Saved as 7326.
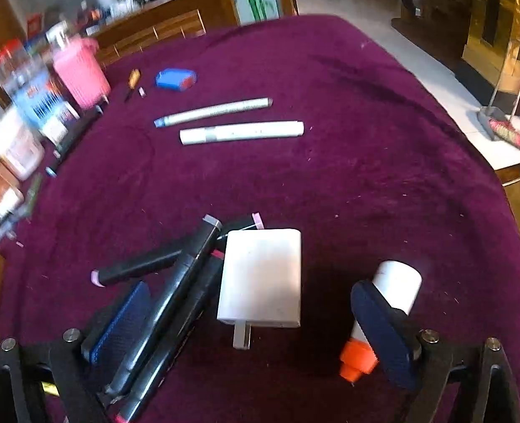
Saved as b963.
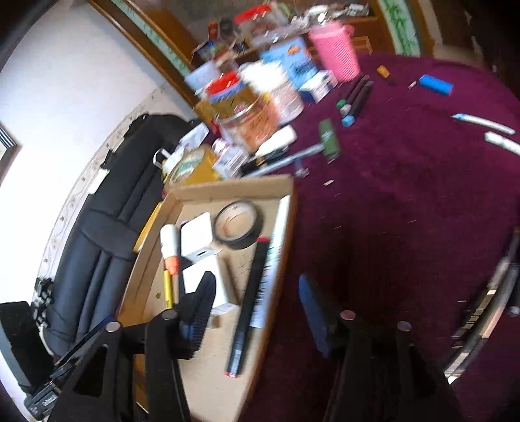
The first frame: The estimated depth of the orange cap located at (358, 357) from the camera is 0.113 m.
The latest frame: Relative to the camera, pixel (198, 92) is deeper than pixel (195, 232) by 0.102 m.
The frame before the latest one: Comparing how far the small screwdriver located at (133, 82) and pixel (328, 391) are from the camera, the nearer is pixel (328, 391).
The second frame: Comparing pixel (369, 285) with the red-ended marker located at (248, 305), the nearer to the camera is pixel (369, 285).
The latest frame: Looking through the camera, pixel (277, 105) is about 0.297 m away.
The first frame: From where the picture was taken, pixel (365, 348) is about 0.113 m away.
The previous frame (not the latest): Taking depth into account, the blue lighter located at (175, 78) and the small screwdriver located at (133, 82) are 0.131 m apart.
